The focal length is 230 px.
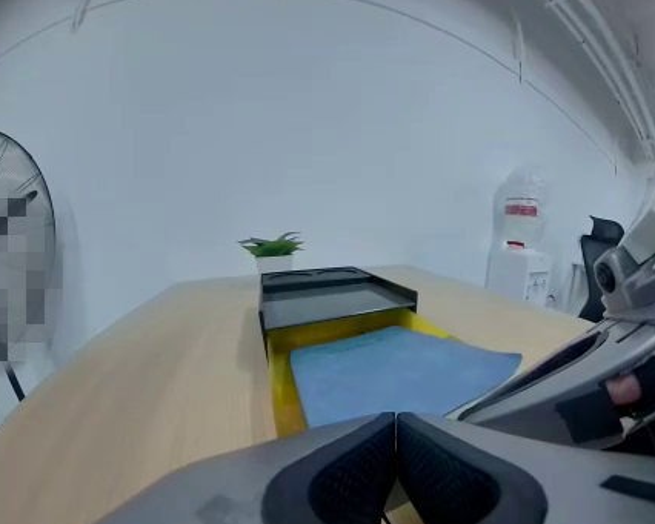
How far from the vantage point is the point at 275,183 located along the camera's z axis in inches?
36.09

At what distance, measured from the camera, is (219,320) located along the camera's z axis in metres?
0.443

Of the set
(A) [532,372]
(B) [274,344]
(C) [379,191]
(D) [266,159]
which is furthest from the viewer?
(C) [379,191]

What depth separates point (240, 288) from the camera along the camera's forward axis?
718 millimetres

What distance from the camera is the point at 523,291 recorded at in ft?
3.060

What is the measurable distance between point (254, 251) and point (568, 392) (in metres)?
0.641

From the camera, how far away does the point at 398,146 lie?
988 mm

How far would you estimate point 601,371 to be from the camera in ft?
0.123

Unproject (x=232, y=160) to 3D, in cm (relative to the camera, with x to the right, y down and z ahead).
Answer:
(-36.2, -38.1, 87.4)

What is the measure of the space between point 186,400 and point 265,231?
0.768 m

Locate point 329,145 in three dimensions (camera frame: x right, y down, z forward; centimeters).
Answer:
(-0.6, -47.5, 93.4)

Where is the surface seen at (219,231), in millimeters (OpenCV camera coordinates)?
(-410, -121, 896)

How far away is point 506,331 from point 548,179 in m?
1.244

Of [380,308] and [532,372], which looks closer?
[532,372]

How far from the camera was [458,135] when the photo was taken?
103.7cm

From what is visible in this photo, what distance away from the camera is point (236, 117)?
0.853 meters

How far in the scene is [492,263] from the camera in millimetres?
1144

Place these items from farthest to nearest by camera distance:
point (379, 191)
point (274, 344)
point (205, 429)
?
point (379, 191)
point (274, 344)
point (205, 429)

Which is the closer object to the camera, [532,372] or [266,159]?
[532,372]

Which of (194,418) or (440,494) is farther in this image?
(194,418)

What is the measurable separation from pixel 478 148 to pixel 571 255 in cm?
153.0

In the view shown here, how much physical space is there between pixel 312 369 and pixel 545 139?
6.919 ft

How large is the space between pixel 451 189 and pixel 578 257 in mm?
1849
